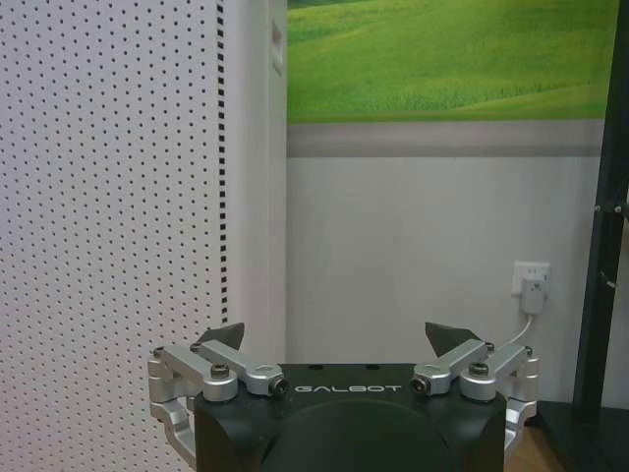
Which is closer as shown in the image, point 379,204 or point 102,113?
point 102,113

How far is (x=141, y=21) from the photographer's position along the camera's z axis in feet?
1.54

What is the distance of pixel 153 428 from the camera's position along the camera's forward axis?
0.55 metres

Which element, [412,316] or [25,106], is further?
[412,316]

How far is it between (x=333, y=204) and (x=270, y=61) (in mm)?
458

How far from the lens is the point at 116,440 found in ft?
1.84

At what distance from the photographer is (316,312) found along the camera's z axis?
105.9 centimetres

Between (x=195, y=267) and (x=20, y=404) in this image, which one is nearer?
(x=195, y=267)

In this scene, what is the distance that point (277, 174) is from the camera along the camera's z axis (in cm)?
68.5

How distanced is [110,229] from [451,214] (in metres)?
0.76

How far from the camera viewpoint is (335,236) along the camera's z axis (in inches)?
40.17

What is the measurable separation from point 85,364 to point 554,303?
1012 mm

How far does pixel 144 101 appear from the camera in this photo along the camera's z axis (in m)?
0.48

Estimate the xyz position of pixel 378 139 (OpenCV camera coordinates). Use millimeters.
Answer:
(153, -260, 968)

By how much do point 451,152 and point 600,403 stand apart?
2.160 feet

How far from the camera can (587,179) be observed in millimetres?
909

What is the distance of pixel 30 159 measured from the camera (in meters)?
0.52

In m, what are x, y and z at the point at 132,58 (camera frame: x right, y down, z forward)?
(-0.232, -0.230, 0.477)

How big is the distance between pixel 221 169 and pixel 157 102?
4.51 inches

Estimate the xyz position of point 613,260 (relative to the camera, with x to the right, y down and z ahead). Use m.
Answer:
(0.616, 0.036, 0.799)

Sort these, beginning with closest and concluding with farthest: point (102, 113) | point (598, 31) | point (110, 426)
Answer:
point (102, 113) < point (110, 426) < point (598, 31)

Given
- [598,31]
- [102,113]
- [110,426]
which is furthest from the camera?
[598,31]

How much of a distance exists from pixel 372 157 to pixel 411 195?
13.5 cm
